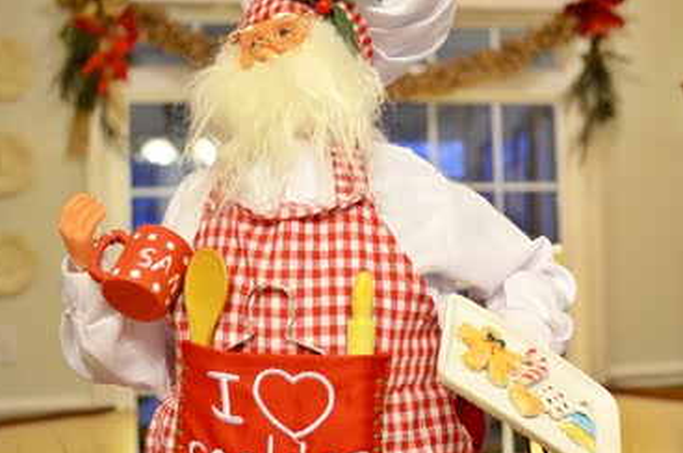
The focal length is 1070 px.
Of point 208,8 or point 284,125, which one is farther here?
point 208,8

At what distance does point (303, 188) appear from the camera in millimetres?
1277

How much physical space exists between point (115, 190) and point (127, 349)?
2.60 meters

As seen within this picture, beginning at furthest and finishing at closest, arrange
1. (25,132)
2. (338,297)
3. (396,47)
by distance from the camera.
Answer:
1. (25,132)
2. (396,47)
3. (338,297)

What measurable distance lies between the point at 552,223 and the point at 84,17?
189 cm

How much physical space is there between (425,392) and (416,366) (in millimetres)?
33

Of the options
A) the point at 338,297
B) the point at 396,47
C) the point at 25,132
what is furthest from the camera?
the point at 25,132

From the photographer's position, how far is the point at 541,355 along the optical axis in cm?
118

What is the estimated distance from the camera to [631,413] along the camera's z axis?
12.0 feet

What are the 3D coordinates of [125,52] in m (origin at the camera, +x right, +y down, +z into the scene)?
(-0.74, -0.60, 3.79)

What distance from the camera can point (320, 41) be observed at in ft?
4.31

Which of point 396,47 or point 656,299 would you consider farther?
point 656,299

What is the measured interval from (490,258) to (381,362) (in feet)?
0.72

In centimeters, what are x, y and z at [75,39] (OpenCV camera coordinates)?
(-91, -64, 381)

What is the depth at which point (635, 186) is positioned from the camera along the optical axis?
4.13 meters

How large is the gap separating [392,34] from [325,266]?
0.36 meters

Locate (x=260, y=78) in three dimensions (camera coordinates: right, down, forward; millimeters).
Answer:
(-97, -180, 1326)

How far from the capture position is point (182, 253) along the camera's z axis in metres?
1.27

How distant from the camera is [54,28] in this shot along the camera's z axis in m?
3.87

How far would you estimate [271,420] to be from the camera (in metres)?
1.17

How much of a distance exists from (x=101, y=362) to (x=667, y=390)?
281cm

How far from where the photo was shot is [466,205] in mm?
1304

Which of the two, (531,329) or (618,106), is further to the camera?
(618,106)
